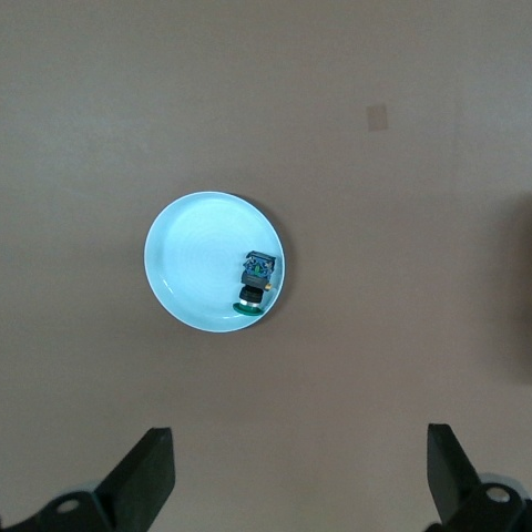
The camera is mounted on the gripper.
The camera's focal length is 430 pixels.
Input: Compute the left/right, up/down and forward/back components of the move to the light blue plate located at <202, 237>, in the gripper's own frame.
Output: left 15.8 cm, up 7.0 cm, forward 40.5 cm
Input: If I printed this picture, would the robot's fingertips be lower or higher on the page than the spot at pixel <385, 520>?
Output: higher
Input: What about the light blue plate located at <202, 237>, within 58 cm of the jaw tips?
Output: yes
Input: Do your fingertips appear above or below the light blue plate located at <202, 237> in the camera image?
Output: below
